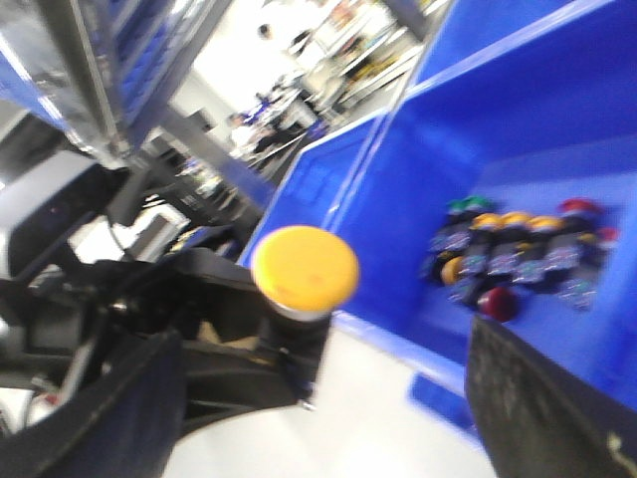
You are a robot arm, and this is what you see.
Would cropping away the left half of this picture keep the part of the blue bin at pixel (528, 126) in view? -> yes
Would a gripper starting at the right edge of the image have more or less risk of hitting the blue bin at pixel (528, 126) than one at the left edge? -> more
